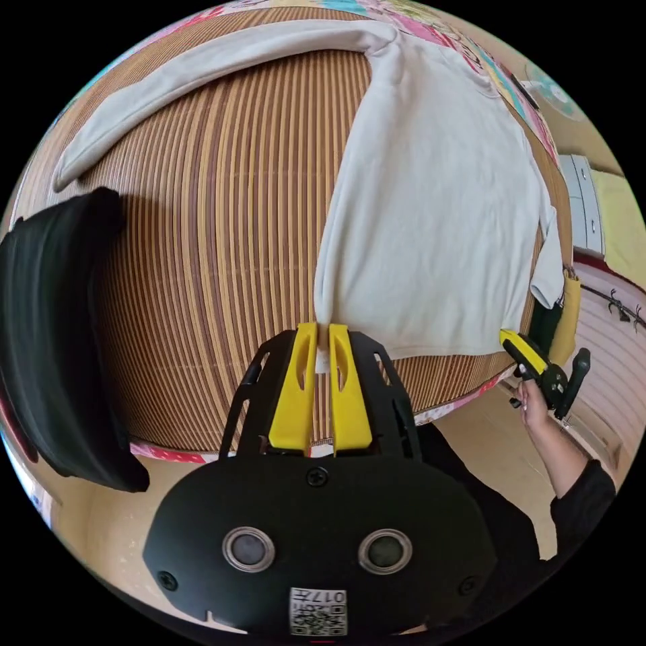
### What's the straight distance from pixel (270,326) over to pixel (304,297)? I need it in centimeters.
Approximately 5 cm

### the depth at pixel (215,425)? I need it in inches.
Approximately 9 in

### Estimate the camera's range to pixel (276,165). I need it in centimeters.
Approximately 13 cm

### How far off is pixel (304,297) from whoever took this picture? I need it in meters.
Approximately 0.19 m

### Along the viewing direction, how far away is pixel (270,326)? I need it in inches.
Approximately 8 in

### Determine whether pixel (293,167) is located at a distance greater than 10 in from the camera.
No

